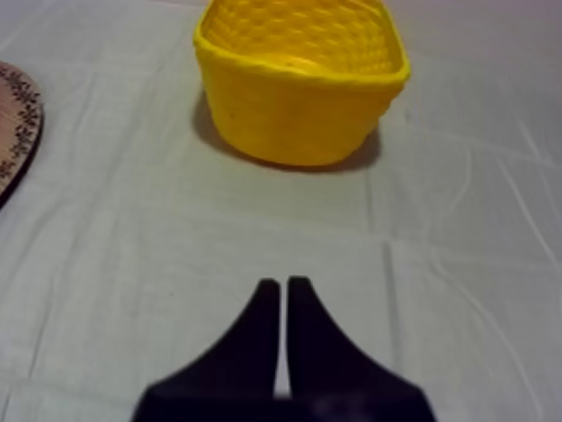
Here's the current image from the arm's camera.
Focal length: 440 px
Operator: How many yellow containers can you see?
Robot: Just one.
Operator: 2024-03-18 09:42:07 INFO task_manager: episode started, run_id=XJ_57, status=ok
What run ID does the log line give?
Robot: The run ID in the log line is XJ_57.
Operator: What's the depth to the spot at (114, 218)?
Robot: approx. 31.7 centimetres
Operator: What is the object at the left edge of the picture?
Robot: It is a round, brownish, plate-like object with a dark floral pattern around its rim, only partly in view.
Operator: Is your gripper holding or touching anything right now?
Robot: No, there is nothing between the gripper's fingers.
